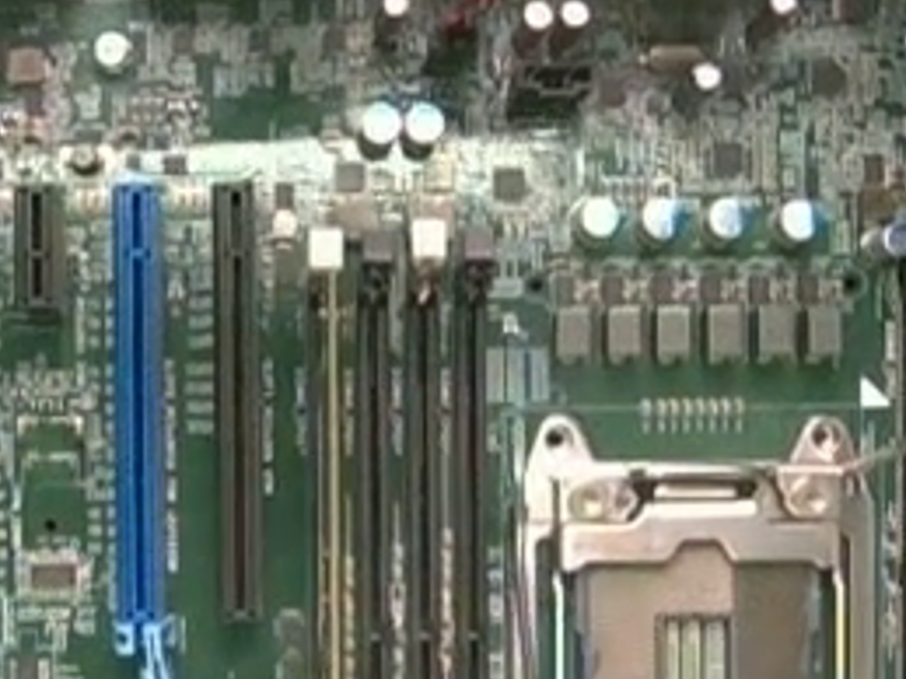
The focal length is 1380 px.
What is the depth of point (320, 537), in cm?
28.8
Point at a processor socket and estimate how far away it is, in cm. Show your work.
Location: (694, 603)
Endpoints: (511, 662), (872, 657)
Size in the image = √((872 - 511)² + (662 - 657)²) = 361 px
Actual size ≈ 7.6 cm
Distance = focal length · actual size / size in the image = 1380 · 7.6 / 361 = 29.1 cm
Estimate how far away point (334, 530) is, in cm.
28.8
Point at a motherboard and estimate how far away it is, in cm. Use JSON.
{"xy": [407, 446], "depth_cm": 28.8}
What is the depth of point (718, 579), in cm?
28.6
